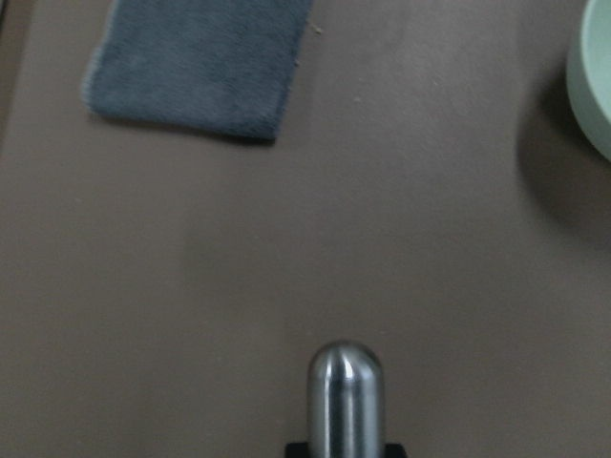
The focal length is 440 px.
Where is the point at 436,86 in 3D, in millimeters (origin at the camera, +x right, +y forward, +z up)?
(71, 241, 77)

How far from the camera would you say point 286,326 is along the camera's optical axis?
0.760ft

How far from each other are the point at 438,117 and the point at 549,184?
0.220 feet

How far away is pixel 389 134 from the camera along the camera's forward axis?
0.240 meters

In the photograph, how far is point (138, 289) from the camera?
241 mm

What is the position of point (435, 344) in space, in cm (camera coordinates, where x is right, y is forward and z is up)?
(6.5, 22.4, -5.9)

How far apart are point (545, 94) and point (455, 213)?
0.264 feet

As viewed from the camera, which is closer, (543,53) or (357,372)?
(357,372)

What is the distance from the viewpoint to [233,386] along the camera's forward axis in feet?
0.755

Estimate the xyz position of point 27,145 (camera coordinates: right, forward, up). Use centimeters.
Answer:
(-16.3, 25.6, 4.8)

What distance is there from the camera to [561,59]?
23.7cm

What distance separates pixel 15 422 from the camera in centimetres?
23.7

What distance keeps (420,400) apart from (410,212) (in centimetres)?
9.5

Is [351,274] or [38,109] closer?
[351,274]

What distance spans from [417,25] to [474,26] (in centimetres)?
3.1

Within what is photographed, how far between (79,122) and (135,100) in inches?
1.51

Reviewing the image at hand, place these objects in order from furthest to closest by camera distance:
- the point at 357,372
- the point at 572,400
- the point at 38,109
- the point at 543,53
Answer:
the point at 38,109, the point at 543,53, the point at 572,400, the point at 357,372

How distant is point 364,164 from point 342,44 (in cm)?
7.1

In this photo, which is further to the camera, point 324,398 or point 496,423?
point 496,423

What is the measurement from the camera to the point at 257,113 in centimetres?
24.1

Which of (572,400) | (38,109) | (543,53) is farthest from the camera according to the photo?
(38,109)

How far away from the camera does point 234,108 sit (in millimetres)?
241

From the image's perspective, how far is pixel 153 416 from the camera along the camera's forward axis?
9.12 inches
